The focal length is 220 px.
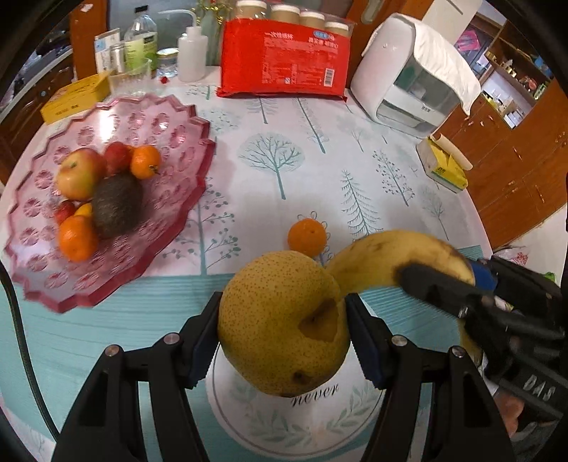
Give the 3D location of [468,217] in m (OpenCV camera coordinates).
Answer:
(0.467, -0.059, 0.400)

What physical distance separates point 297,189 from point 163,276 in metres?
0.190

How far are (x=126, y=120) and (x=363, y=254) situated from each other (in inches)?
12.69

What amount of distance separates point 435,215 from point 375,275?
342 mm

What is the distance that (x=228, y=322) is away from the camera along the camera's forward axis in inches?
3.45

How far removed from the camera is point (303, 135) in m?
0.332

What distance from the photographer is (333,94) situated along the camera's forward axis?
0.397m

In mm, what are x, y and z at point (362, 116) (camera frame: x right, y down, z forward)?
(188, -294, 431)

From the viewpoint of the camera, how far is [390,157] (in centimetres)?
38.0

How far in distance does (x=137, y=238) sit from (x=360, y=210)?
27.6cm

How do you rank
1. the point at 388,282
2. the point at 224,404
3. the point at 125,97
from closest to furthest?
the point at 388,282 < the point at 224,404 < the point at 125,97

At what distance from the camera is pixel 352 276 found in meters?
0.128

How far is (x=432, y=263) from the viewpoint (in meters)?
0.094

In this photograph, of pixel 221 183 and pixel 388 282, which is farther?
pixel 221 183

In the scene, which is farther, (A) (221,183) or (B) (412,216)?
(B) (412,216)

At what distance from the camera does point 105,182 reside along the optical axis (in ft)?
0.503

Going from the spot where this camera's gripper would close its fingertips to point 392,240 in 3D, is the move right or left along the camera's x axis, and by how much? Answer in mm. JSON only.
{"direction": "right", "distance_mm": 61}

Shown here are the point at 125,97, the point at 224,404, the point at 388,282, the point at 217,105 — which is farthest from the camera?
the point at 217,105

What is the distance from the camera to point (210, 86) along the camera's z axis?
13.50 inches

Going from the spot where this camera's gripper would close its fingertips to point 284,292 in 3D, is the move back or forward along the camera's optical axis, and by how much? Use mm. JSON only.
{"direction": "back", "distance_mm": 44}

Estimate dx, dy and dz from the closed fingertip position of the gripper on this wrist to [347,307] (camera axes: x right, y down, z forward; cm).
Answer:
(3.3, -0.1, -2.7)

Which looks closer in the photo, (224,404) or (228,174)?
(224,404)

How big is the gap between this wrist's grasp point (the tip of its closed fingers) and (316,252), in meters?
0.103

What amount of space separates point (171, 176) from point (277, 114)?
0.232 m

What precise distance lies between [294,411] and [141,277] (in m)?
0.201

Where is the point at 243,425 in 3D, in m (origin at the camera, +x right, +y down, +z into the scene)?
(-0.037, 0.173, 0.148)

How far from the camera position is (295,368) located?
7.7 cm
